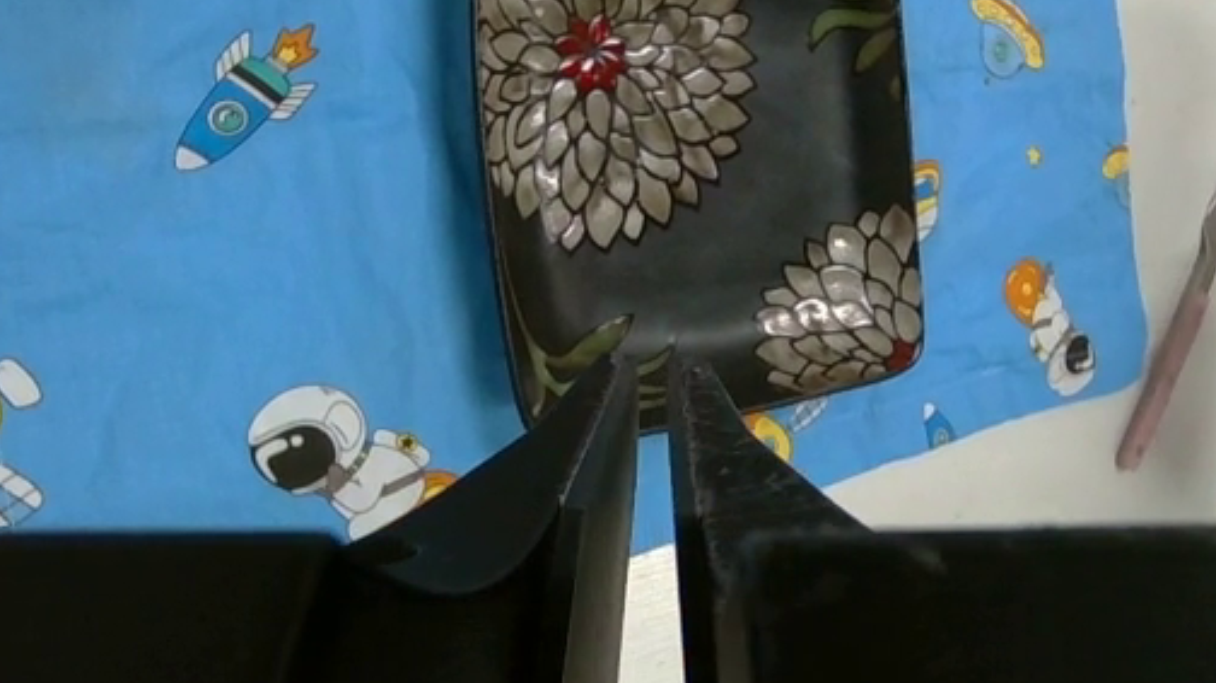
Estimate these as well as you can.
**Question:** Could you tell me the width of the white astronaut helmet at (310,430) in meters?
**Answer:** 0.036

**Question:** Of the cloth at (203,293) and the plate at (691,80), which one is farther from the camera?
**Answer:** plate

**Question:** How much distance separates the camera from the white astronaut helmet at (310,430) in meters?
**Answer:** 0.307

